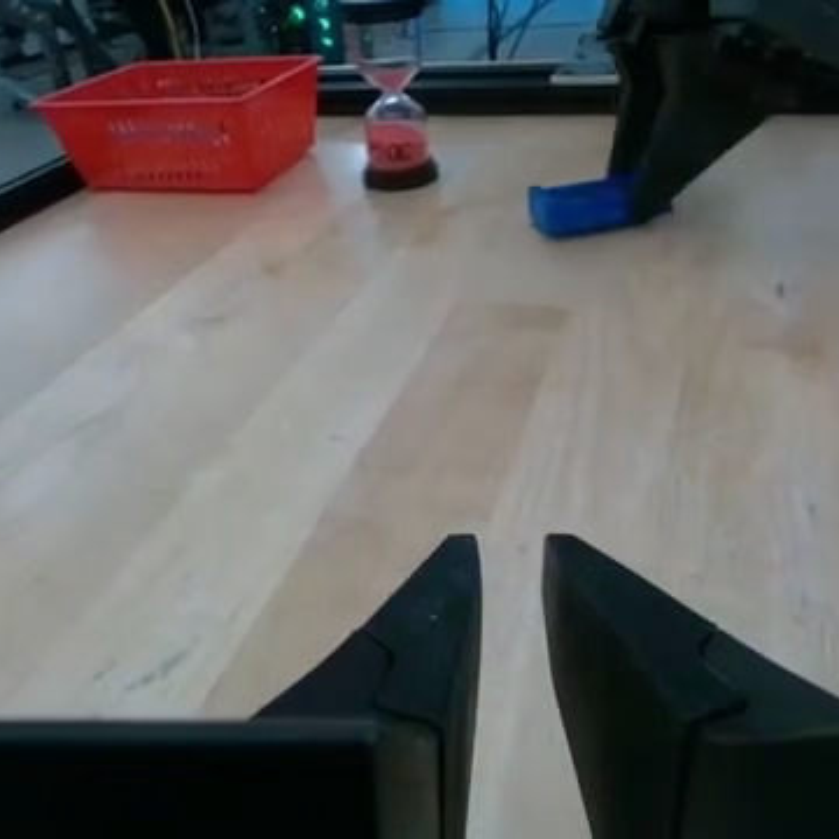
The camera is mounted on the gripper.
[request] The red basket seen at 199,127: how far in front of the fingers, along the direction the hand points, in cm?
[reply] about 37.3cm
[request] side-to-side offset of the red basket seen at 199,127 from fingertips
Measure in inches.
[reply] 5.8in to the left
